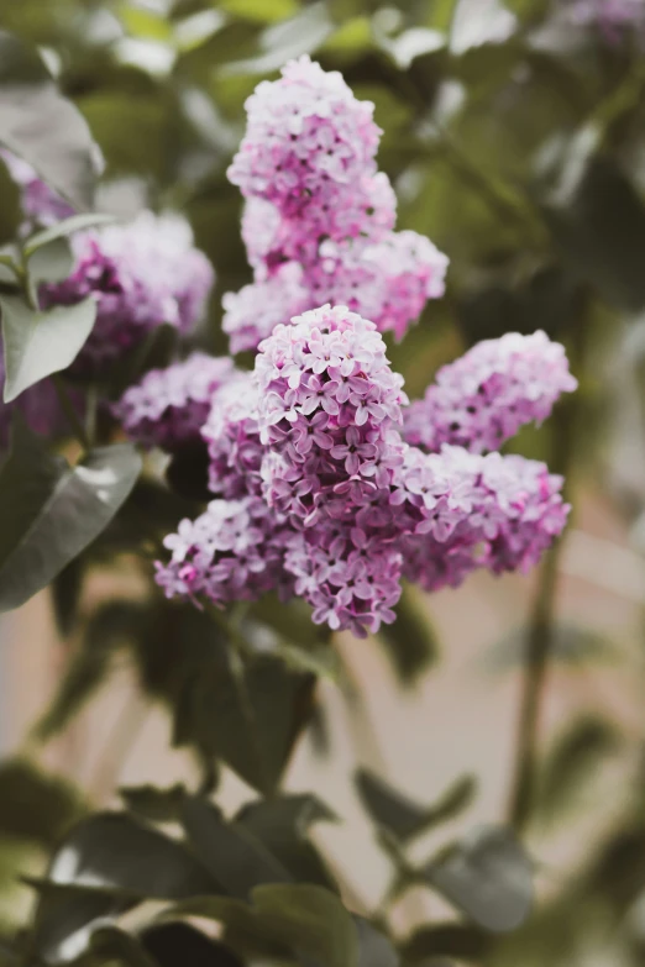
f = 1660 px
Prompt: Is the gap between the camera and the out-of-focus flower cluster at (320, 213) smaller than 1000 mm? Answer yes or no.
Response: yes

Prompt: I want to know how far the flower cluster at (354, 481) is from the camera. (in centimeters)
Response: roughly 56.6 cm

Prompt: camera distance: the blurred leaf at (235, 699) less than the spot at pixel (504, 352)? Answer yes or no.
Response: no

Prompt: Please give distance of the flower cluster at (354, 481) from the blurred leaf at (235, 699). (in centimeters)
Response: roughly 22.5 cm

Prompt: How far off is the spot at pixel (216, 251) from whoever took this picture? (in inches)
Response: roughly 34.5 in

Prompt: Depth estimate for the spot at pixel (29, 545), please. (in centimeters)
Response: roughly 62.5 cm

